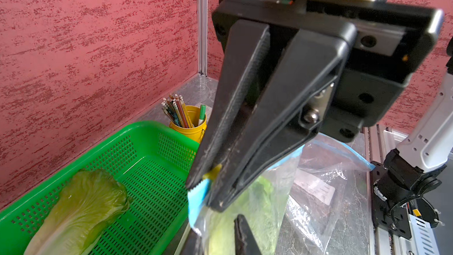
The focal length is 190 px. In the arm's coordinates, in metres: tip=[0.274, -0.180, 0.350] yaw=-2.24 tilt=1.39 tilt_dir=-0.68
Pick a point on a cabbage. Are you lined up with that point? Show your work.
Cabbage: at (94, 199)
Going straight down, the gripper lands at: (220, 224)
Gap right in the image ≈ -0.220 m
Gap up in the image ≈ 0.149 m
Image right, in the arm's axes = (cos(yaw), sin(yaw)) = (cos(-2.24), sin(-2.24)) = (-0.620, -0.784)
Image up, in the arm's axes = (-sin(yaw), cos(yaw)) = (0.784, -0.620)
Move = gap right × image right + gap up × image up = -0.220 × (-0.620, -0.784) + 0.149 × (0.784, -0.620) = (0.253, 0.080) m
Goal = tip + move = (0.274, -0.180) + (0.253, 0.080) = (0.527, -0.100) m
Length of the move = √(0.253² + 0.080²) = 0.265 m
Lined up (within 0.02 m)? 0.265 ≥ 0.02, so no
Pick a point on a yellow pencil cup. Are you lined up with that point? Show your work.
Yellow pencil cup: at (194, 132)
Going straight down, the gripper lands at: (220, 224)
Gap right in the image ≈ -0.056 m
Gap up in the image ≈ 0.322 m
Image right, in the arm's axes = (cos(yaw), sin(yaw)) = (cos(-2.24), sin(-2.24)) = (-0.620, -0.784)
Image up, in the arm's axes = (-sin(yaw), cos(yaw)) = (0.784, -0.620)
Move = gap right × image right + gap up × image up = -0.056 × (-0.620, -0.784) + 0.322 × (0.784, -0.620) = (0.287, -0.156) m
Goal = tip + move = (0.274, -0.180) + (0.287, -0.156) = (0.561, -0.336) m
Length of the move = √(0.287² + (-0.156)²) = 0.327 m
Lined up (within 0.02 m)? 0.327 ≥ 0.02, so no
